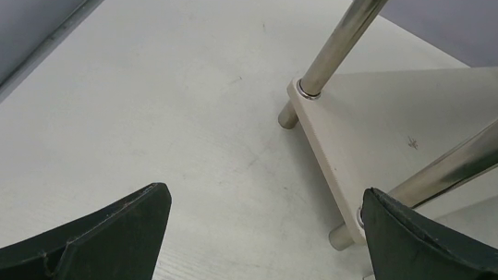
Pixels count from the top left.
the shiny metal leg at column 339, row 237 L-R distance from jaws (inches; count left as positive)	-3
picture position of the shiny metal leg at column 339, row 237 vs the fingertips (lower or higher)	lower
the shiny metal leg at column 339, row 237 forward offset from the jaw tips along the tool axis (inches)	4
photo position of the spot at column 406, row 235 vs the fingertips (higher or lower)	lower
